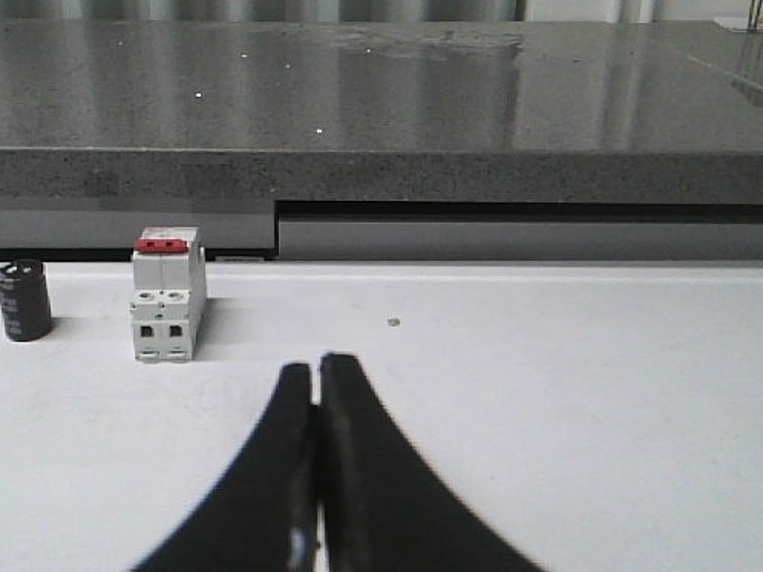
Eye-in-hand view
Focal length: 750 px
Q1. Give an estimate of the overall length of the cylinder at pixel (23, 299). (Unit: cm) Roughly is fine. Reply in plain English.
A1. I'd say 5 cm.

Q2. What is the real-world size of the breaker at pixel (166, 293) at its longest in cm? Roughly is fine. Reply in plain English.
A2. Best guess, 8 cm.

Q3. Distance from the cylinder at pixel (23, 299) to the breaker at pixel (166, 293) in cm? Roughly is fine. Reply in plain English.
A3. About 10 cm, straight-line.

